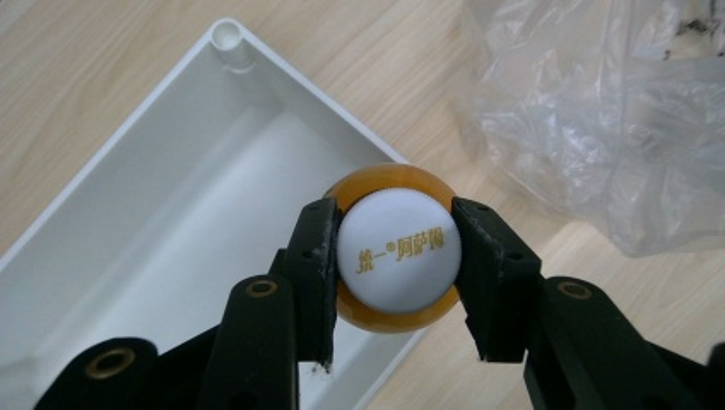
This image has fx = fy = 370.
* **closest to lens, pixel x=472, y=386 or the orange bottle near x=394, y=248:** The orange bottle near x=394, y=248
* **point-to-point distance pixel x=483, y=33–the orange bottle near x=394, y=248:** 19.3 cm
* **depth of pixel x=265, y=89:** 25.6 cm
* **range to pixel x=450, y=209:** 10.9 cm
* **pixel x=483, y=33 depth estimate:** 22.9 cm
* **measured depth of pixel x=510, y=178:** 27.5 cm
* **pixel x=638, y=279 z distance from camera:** 26.6 cm
